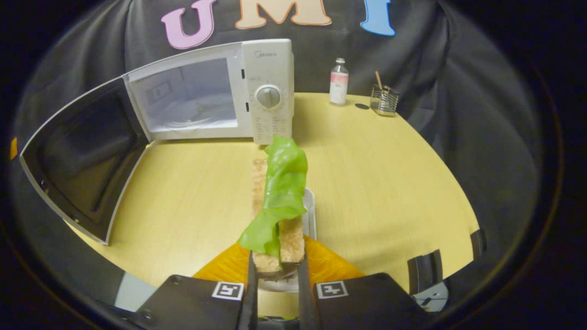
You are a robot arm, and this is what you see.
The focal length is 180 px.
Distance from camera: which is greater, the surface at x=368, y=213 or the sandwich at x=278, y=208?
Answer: surface at x=368, y=213
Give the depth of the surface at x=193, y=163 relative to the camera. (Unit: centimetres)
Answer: 34.2
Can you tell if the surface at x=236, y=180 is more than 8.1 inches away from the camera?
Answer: yep
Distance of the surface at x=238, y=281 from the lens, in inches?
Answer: 2.8
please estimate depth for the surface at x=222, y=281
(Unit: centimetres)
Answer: 6.4
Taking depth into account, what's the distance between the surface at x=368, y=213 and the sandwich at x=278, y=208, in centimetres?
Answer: 21.1
